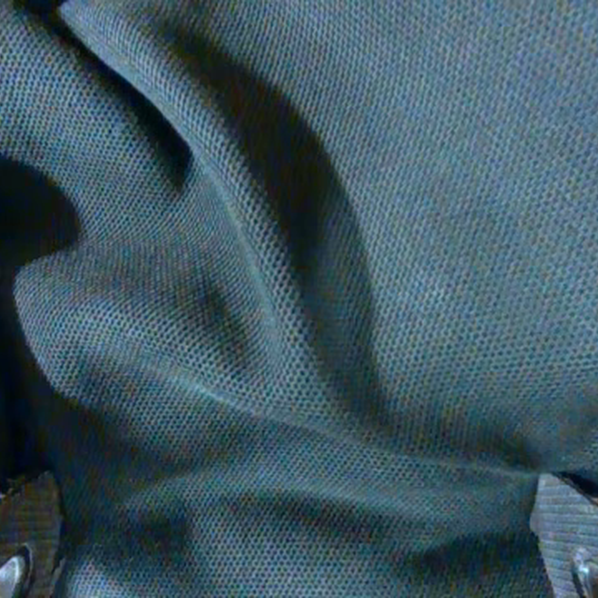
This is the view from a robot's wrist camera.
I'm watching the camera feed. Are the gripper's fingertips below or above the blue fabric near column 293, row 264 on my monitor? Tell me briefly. The gripper's fingertips appear below the blue fabric near column 293, row 264 in the picture.
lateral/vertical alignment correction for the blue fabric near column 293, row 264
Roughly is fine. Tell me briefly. Shift it 0.00 metres left and 0.04 metres up.
